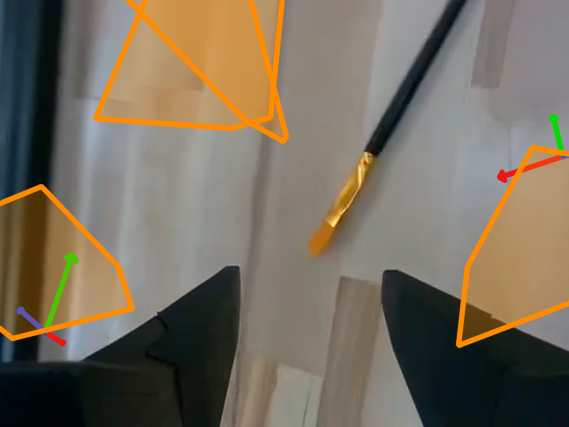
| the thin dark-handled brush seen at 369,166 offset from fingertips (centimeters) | right: 3; up: 2; forward: 8 |
